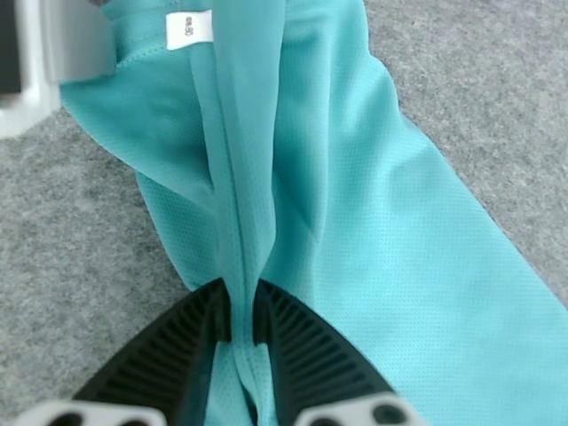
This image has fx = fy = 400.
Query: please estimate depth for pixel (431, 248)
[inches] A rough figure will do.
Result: Somewhere near 6 in.
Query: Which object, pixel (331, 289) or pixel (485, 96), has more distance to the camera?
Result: Pixel (485, 96) is the more distant one.
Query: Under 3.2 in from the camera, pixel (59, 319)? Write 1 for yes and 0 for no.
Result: 0
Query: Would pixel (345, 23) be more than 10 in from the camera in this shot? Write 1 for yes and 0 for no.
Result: 0
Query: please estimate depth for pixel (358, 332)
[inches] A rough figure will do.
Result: About 6 in.
